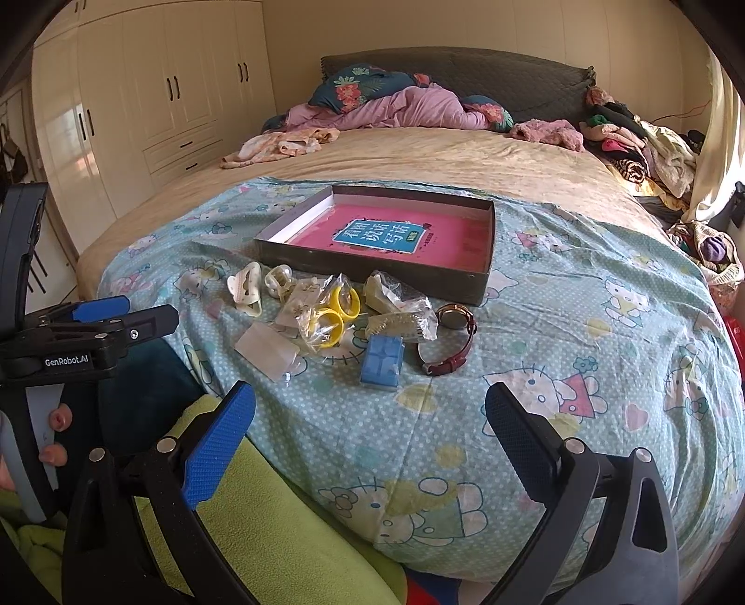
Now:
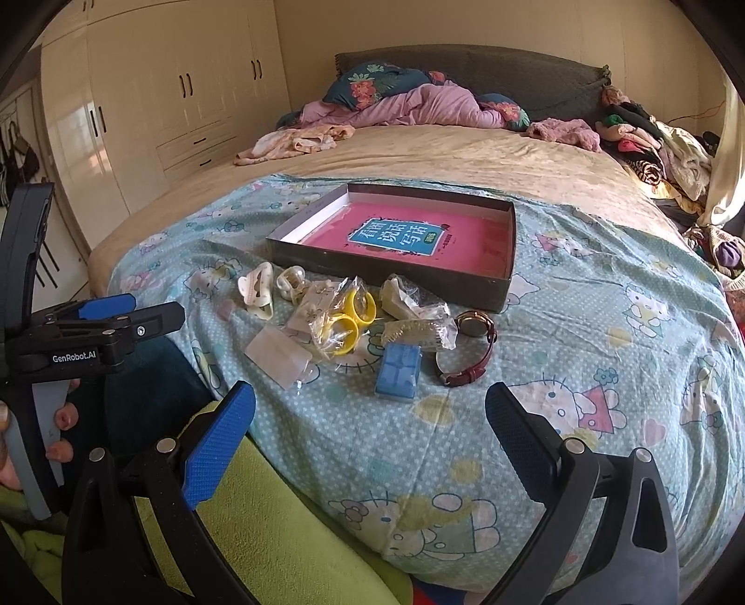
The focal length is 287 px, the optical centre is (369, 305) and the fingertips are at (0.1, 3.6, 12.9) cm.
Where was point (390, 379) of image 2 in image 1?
[374, 368]
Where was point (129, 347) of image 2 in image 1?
[123, 351]
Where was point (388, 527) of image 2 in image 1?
[377, 513]
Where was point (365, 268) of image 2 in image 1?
[349, 265]
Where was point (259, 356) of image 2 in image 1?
[248, 351]
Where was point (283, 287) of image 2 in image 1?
[270, 285]
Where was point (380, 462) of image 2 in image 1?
[366, 449]
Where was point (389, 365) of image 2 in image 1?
[373, 355]
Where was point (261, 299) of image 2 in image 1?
[250, 297]
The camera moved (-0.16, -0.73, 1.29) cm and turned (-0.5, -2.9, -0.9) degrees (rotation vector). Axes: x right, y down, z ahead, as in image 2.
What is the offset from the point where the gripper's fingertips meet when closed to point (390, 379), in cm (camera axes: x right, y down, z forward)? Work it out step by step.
In image 1: (374, 368)
Lens distortion: small
Without the rotation = (374, 368) rotated by (0.5, 2.9, 0.9) degrees = (388, 366)
Shift in y = 366 - 379 = -13 px
Pixels from centre = 366 - 305 = 61 px
Depth = (focal length · move down - pixels from centre · move ahead) / shift = (287 · (-0.73) - 61 · 1.29) / (-13) = (-209.51 - 78.69) / (-13) = -288.2 / (-13) = 22.2 cm
Right of the camera = (x - centre x) · depth / focal length = (390 - 369) · 22.2 / 287 = 1.6 cm
Down from the camera = (y - centre y) · depth / focal length = (379 - 305) · 22.2 / 287 = 5.7 cm
Offset = (right, down, depth) - fingertips = (1.6, 5.7, 22.2) - (0.1, 3.6, 12.9) = (1.5, 2.1, 9.3) cm
Would closing now pinch that exact spot? no
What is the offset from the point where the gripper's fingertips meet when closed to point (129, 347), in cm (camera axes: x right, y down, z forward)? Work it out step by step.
In image 1: (123, 351)
Lens distortion: too large to triangulate
Estimated depth ≈ 11.2 cm
Right of the camera ≈ -12.9 cm
Down from the camera ≈ 2.2 cm
Offset = (right, down, depth) - fingertips = (-12.9, 2.2, 11.2) - (0.1, 3.6, 12.9) = (-13.0, -1.4, -1.7) cm
Would closing now pinch that exact spot? no
